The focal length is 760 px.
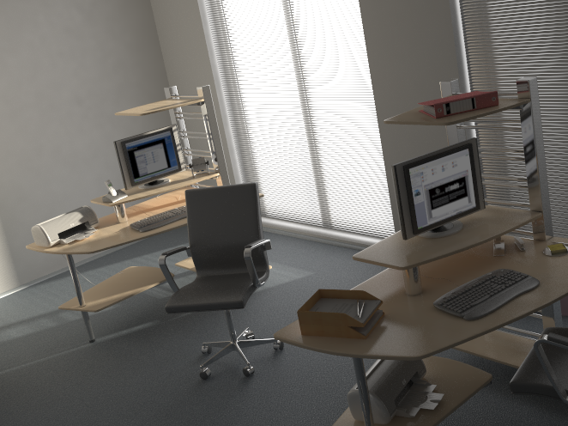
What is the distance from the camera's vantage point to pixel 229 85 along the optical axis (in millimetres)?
7001

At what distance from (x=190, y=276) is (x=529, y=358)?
12.1 feet

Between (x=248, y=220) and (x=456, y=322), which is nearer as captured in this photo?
(x=456, y=322)

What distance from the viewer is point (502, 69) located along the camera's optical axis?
4.75 meters

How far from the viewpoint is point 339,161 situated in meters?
6.21

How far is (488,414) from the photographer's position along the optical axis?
380 cm

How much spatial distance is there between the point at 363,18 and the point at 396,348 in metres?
3.02

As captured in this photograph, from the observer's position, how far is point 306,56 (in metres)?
6.08

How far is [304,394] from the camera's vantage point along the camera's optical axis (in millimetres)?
4316

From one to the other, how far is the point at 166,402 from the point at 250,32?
3340mm

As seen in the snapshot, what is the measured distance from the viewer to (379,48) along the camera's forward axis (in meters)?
5.38

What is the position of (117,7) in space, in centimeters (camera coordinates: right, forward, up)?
(-159, 721, 196)

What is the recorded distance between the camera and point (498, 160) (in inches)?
197

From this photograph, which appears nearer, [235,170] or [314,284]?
[314,284]

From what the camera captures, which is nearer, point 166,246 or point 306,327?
point 306,327

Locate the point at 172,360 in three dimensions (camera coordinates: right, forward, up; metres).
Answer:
(-0.72, 5.03, -0.95)

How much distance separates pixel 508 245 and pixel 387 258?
0.72 m

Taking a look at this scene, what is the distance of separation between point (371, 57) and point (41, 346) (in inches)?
125

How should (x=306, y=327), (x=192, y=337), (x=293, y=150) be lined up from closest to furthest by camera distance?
(x=306, y=327) → (x=192, y=337) → (x=293, y=150)

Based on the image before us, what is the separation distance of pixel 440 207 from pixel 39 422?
2.68 meters

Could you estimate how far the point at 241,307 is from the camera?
438cm

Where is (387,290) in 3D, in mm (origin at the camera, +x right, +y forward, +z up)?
(493, 3634, -369)

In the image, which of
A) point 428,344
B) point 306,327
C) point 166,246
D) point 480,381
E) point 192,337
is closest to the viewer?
point 428,344
